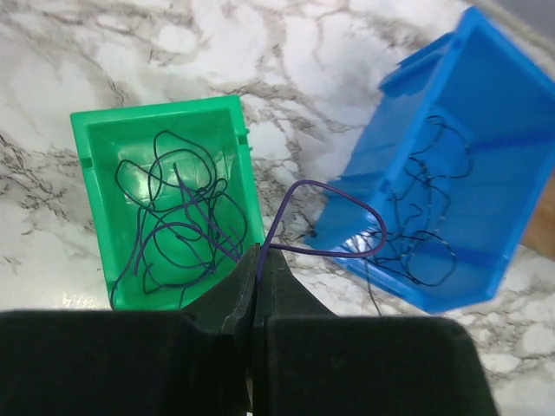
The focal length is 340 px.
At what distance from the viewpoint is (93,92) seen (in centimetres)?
30.4

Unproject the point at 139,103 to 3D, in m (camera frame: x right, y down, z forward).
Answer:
(-0.131, -0.101, 0.314)

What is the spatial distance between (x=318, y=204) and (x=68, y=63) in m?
0.269

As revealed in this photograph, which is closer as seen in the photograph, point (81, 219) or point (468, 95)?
point (81, 219)

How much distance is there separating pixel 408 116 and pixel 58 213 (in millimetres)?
317

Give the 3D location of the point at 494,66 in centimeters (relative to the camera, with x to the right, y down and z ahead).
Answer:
(19.6, -13.3, 30.7)

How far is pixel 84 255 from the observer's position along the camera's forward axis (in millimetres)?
307

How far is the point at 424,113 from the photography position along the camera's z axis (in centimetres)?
27.0

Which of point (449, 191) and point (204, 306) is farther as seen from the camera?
point (449, 191)

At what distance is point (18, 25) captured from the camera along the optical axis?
0.939ft

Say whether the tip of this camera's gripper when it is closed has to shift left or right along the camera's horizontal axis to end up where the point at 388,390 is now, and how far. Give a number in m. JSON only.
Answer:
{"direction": "right", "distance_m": 0.016}

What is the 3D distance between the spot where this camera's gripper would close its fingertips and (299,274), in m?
0.223

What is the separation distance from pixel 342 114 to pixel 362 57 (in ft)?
0.225

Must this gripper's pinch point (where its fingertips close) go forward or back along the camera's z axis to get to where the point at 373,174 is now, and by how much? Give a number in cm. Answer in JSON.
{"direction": "forward", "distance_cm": 12.4}

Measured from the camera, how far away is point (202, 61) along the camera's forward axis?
32.8 centimetres

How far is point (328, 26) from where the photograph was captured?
362 millimetres

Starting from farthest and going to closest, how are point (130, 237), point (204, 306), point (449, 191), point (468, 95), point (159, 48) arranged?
point (449, 191) → point (468, 95) → point (159, 48) → point (130, 237) → point (204, 306)

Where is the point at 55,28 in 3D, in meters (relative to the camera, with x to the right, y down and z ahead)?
(-0.196, -0.161, 0.294)

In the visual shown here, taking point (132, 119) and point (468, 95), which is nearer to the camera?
point (132, 119)

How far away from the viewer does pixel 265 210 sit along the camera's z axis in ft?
1.155

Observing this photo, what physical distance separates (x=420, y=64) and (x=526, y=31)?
0.257 meters

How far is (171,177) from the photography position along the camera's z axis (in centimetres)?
32.1

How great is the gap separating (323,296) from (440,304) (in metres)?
0.118

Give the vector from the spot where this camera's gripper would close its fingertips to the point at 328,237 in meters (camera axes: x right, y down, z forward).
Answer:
(0.050, 0.004, 0.157)

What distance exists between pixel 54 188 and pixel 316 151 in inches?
9.96

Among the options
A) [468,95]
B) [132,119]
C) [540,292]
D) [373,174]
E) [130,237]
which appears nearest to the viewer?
[132,119]

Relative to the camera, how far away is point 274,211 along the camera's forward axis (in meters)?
0.354
